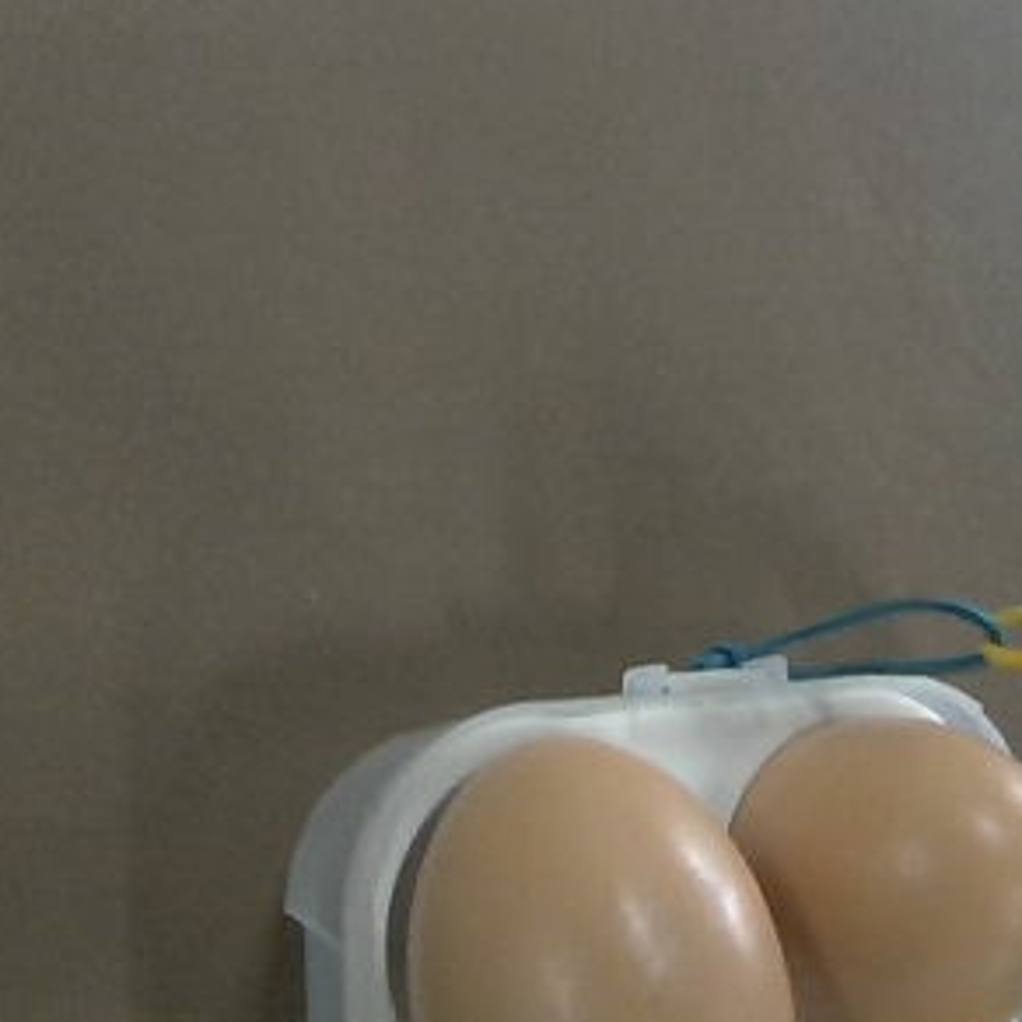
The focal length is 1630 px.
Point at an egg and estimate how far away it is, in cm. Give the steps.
Location: (600, 981)
Endpoints: (407, 946), (775, 946)
Span in the image = 775 - 407 = 368 px
True span ≈ 4.2 cm
Distance from the camera = focal length · true span / span in the image = 1630 · 4.2 / 368 = 18.6 cm
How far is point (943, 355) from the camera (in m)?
0.30
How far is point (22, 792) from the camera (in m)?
0.20
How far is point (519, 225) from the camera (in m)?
0.26
